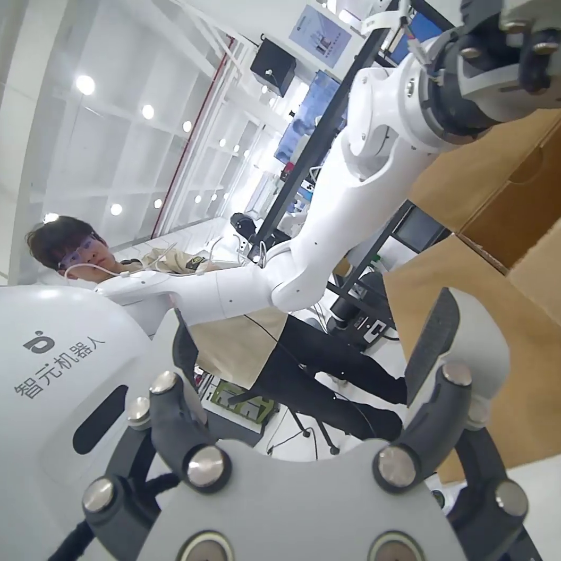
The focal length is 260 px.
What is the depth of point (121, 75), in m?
2.780
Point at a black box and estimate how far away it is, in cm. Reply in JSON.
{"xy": [274, 67], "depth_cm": 276.4}
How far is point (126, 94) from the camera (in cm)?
298.0
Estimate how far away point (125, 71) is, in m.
2.785
